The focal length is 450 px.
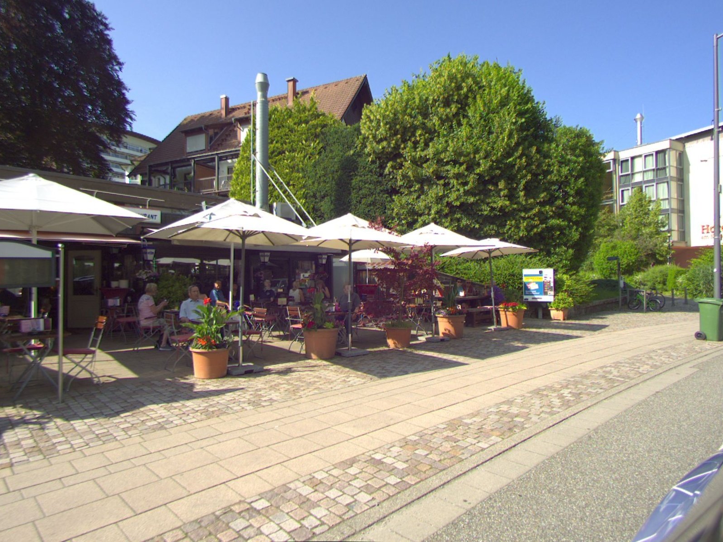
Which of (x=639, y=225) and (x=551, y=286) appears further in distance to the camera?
(x=639, y=225)

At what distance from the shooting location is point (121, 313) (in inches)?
371

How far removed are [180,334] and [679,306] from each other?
72.9 ft

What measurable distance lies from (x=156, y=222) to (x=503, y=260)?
12.1 m

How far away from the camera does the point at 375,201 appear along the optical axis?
19.0m

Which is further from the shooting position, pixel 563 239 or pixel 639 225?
pixel 639 225

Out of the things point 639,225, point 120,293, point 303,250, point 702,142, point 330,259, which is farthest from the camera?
point 702,142

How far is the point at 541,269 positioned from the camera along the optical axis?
15.0 meters

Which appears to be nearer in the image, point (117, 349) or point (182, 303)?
point (182, 303)

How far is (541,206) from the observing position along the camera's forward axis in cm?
1704

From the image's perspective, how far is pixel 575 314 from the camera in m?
15.6

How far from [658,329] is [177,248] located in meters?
12.8

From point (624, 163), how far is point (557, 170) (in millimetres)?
47137

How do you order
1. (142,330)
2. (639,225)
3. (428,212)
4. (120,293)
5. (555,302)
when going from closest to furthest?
(142,330) < (120,293) < (555,302) < (428,212) < (639,225)

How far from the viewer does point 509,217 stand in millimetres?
17150

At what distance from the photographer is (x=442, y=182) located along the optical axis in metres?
18.1

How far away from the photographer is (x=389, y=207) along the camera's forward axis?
18856mm

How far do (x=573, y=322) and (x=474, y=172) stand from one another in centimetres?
640

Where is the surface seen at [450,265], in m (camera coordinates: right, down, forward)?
(3.35, -0.20, 17.35)

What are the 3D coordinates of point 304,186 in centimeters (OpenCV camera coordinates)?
(-259, -369, 2019)

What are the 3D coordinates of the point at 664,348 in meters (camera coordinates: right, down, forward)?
(5.81, 1.42, 9.14)

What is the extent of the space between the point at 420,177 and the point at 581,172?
5.79 metres

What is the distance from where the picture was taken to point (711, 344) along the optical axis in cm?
964
